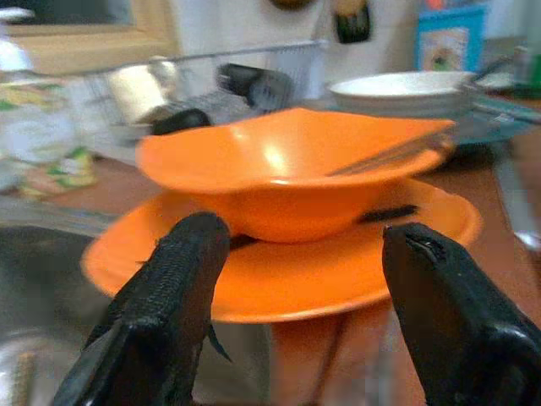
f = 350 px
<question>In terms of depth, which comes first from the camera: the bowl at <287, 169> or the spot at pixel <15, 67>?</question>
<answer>the bowl at <287, 169></answer>
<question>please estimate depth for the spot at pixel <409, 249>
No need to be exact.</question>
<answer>approximately 8 cm</answer>
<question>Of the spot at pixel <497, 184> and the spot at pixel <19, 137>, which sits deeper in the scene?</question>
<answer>the spot at pixel <19, 137></answer>
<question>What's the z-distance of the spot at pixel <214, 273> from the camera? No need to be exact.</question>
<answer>approximately 9 cm</answer>
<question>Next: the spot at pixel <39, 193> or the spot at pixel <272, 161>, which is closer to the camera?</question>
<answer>the spot at pixel <272, 161></answer>
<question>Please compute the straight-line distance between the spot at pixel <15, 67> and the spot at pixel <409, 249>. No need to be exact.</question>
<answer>approximately 42 cm</answer>
